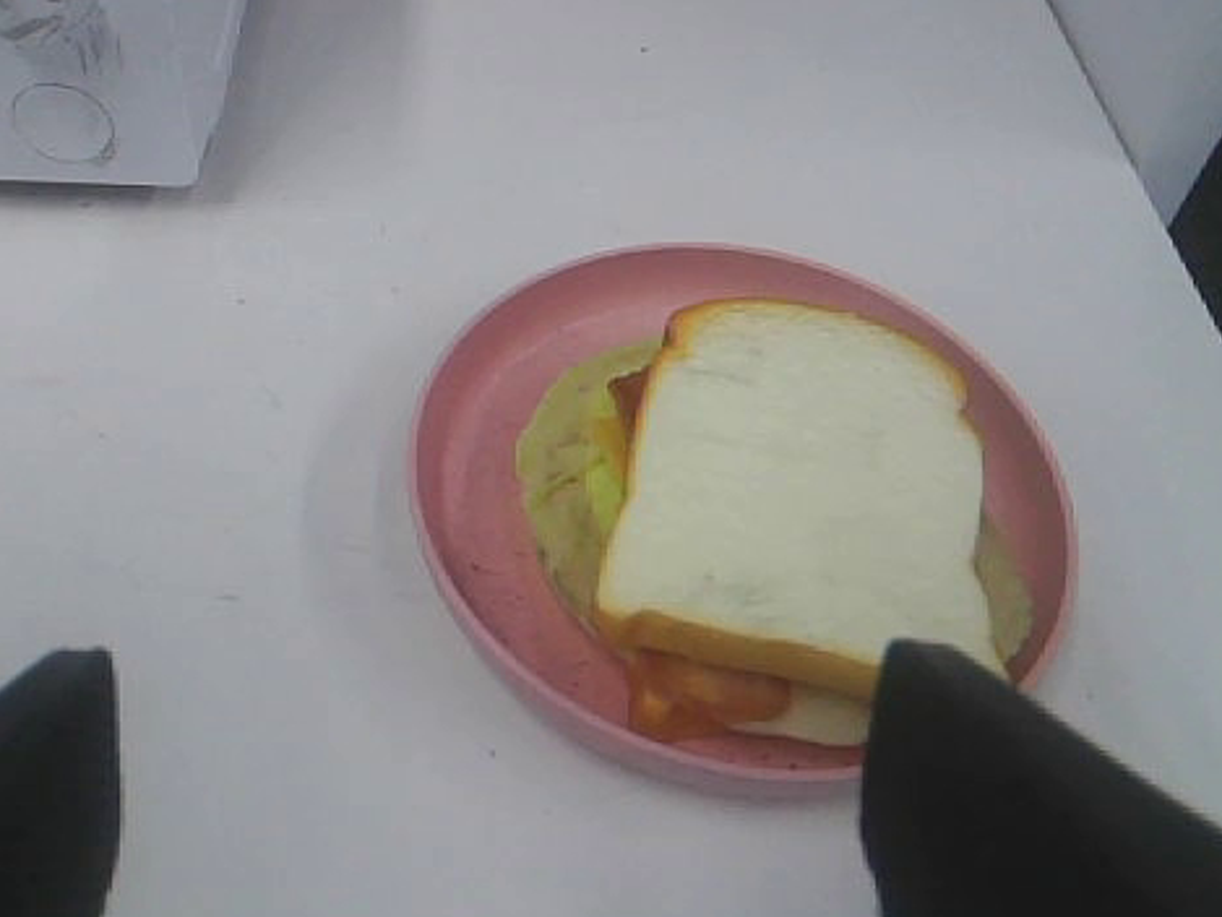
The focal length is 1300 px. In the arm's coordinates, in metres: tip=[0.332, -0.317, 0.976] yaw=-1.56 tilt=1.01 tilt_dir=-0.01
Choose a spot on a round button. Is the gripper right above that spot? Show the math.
Round button: pixel (63, 123)
Where the gripper would land: below the image
Gap right in the image: about -0.144 m
Gap up in the image: about 0.334 m
Image right, in the arm's axes = (cos(yaw), sin(yaw)) = (cos(-1.56), sin(-1.56)) = (0.011, -1.000)
Image up, in the arm's axes = (-sin(yaw), cos(yaw)) = (1.000, 0.011)
Move = gap right * image right + gap up * image up = -0.144 * (0.011, -1.000) + 0.334 * (1.000, 0.011) = (0.332, 0.148) m
New position = tip + move = (0.332, -0.317) + (0.332, 0.148) = (0.664, -0.169) m
Distance to move = sqrt(0.332^2 + 0.148^2) = 0.363 m
Lined up (within 0.02 m)? 0.363 >= 0.02, so no
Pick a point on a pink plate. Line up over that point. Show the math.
Pink plate: pixel (590, 306)
Where the gripper would land: below the image
Gap right in the image: about 0.055 m
Gap up in the image: about 0.271 m
Image right, in the arm's axes = (cos(yaw), sin(yaw)) = (cos(-1.56), sin(-1.56)) = (0.011, -1.000)
Image up, in the arm's axes = (-sin(yaw), cos(yaw)) = (1.000, 0.011)
Move = gap right * image right + gap up * image up = 0.055 * (0.011, -1.000) + 0.271 * (1.000, 0.011) = (0.272, -0.052) m
New position = tip + move = (0.332, -0.317) + (0.272, -0.052) = (0.604, -0.369) m
Distance to move = sqrt(0.272^2 + (-0.052)^2) = 0.277 m
Lined up already (within 0.02 m)? 0.277 >= 0.02, so no
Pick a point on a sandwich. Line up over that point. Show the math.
Sandwich: pixel (751, 483)
Where the gripper would land: below the image
Gap right in the image: about 0.092 m
Gap up in the image: about 0.165 m
Image right, in the arm's axes = (cos(yaw), sin(yaw)) = (cos(-1.56), sin(-1.56)) = (0.011, -1.000)
Image up, in the arm's axes = (-sin(yaw), cos(yaw)) = (1.000, 0.011)
Move = gap right * image right + gap up * image up = 0.092 * (0.011, -1.000) + 0.165 * (1.000, 0.011) = (0.166, -0.090) m
New position = tip + move = (0.332, -0.317) + (0.166, -0.090) = (0.498, -0.407) m
Distance to move = sqrt(0.166^2 + (-0.090)^2) = 0.189 m
Lined up already (within 0.02 m)? 0.189 >= 0.02, so no
